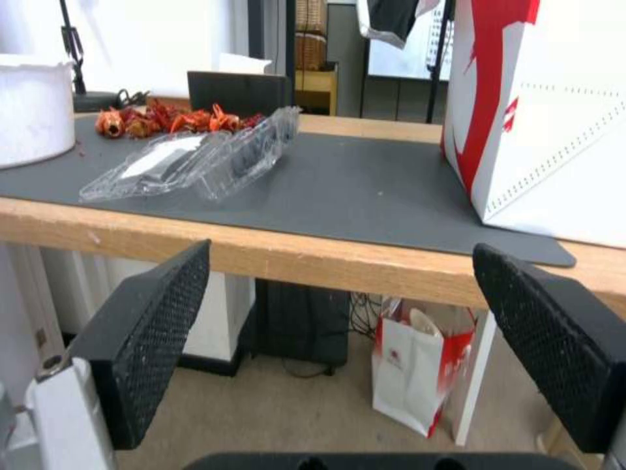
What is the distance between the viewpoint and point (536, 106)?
0.285 metres

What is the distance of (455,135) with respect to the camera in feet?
1.365

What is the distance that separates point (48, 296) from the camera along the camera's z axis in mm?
1104

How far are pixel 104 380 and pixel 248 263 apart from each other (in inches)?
8.56

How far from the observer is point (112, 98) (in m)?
0.779

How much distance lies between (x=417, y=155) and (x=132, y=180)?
431 mm

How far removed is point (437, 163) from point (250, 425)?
0.898m

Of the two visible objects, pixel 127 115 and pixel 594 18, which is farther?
pixel 127 115

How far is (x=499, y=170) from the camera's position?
31.0 centimetres

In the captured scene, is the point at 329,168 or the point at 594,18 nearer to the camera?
the point at 594,18

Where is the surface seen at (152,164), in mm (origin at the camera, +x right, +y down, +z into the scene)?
(-181, -60, 349)

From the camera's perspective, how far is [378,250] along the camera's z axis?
0.284m

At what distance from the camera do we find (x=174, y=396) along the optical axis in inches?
45.05

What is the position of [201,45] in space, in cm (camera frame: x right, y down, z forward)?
(-30.7, -38.7, 85.0)

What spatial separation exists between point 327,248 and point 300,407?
96.0cm

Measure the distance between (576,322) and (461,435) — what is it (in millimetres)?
1143

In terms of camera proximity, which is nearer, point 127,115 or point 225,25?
point 127,115

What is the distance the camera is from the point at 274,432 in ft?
3.449

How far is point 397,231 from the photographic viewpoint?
310 mm

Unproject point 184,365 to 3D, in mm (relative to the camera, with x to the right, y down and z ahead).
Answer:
(-511, 379, 1234)

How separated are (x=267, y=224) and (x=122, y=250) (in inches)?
5.30

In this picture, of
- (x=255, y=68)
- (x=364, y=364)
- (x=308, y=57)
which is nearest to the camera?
(x=255, y=68)

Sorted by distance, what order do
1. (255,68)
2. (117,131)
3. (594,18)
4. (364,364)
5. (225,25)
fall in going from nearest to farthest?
(594,18)
(117,131)
(255,68)
(225,25)
(364,364)
